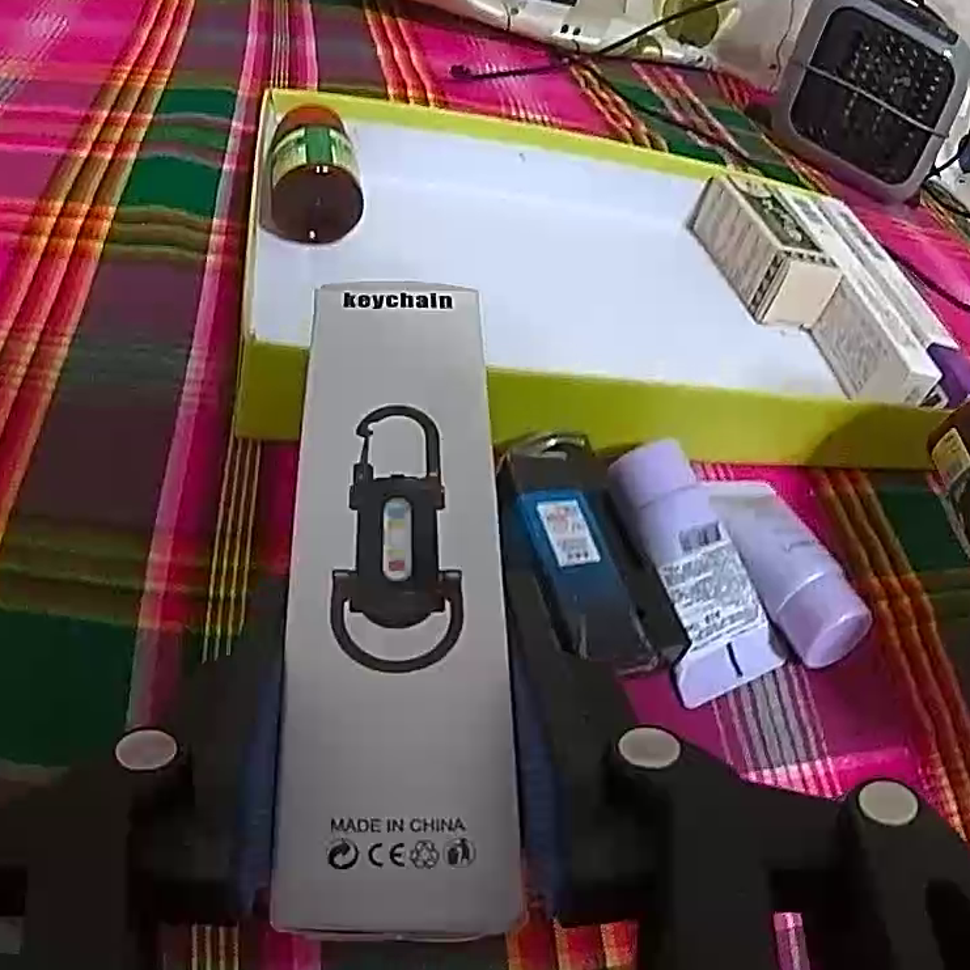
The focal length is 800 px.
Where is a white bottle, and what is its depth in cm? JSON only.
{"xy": [681, 554], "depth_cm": 19.1}
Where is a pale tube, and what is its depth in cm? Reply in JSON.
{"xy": [799, 580], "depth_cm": 18.8}
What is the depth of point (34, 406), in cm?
20.5
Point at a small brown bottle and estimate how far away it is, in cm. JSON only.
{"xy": [314, 168], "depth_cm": 25.9}
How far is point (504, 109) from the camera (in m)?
0.407
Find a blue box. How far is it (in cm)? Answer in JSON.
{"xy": [570, 554], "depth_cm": 15.9}
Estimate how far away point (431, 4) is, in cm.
48.1
